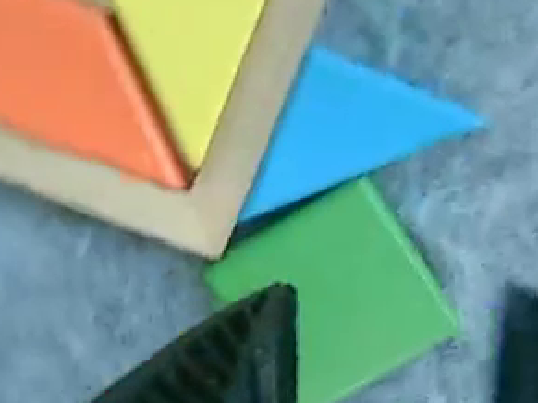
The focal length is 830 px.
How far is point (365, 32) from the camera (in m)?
0.15
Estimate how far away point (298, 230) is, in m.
0.15
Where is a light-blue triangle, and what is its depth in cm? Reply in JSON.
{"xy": [346, 126], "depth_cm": 14.8}
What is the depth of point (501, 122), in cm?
15.8
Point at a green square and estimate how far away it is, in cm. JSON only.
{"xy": [337, 293], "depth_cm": 15.3}
